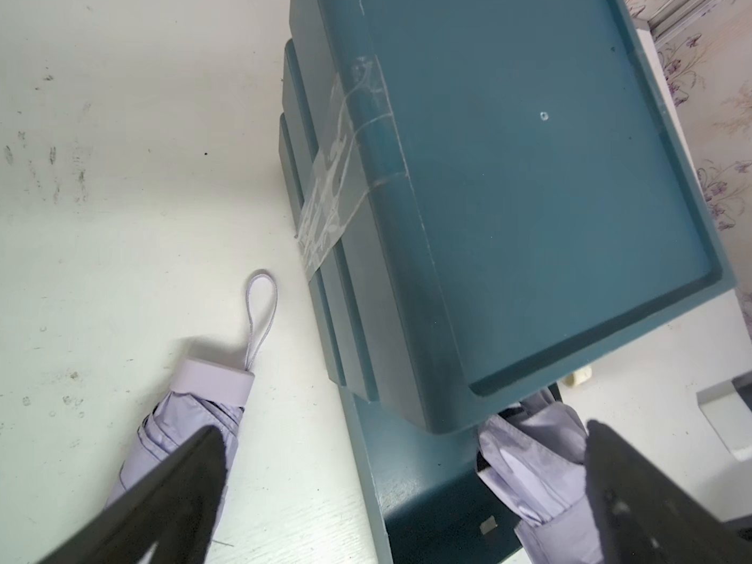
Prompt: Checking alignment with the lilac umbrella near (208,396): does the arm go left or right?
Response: left

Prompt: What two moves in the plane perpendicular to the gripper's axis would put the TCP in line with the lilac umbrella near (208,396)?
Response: left: 148 mm, down: 127 mm

